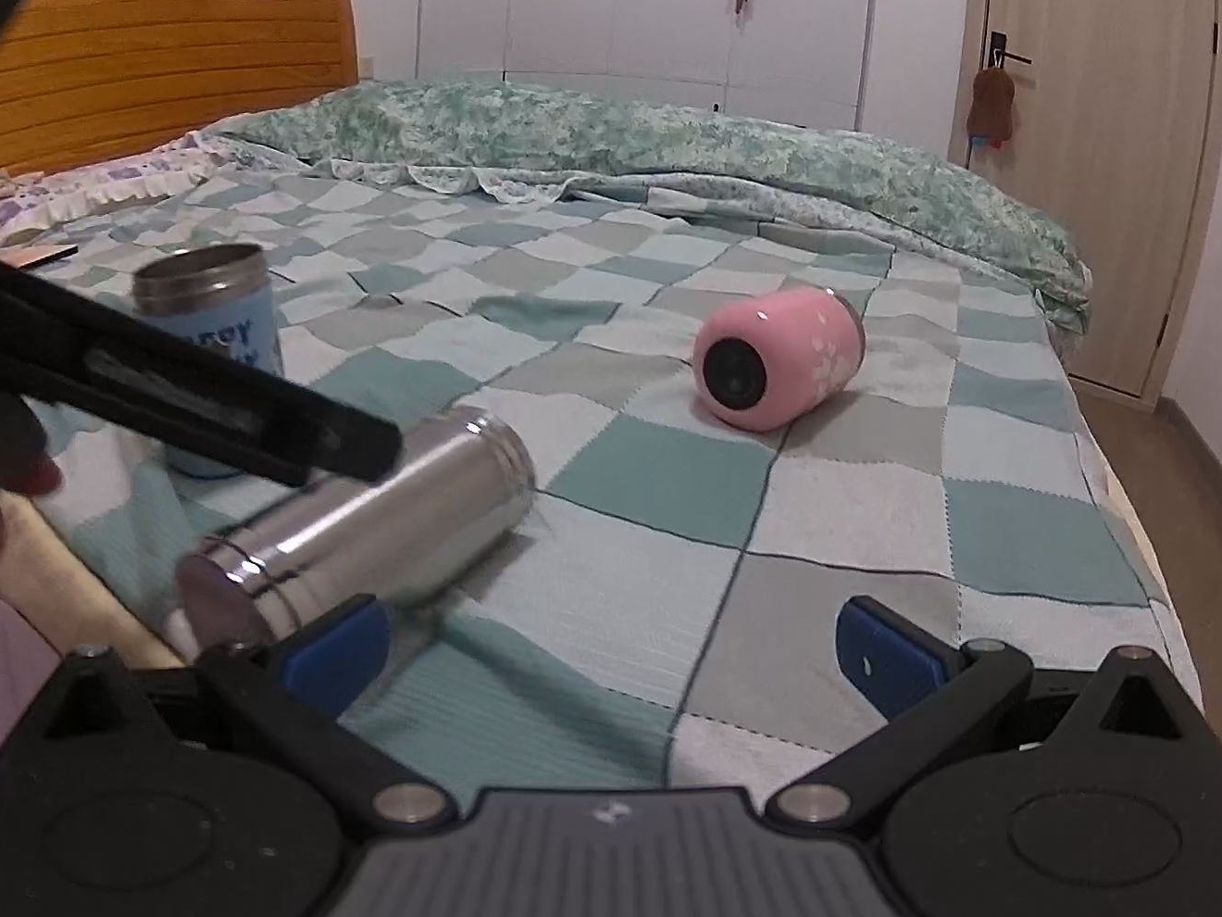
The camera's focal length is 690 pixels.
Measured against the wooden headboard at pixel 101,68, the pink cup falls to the right in the image.
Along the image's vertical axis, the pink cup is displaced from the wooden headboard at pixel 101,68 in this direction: down.
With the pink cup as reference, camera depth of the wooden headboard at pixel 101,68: farther.
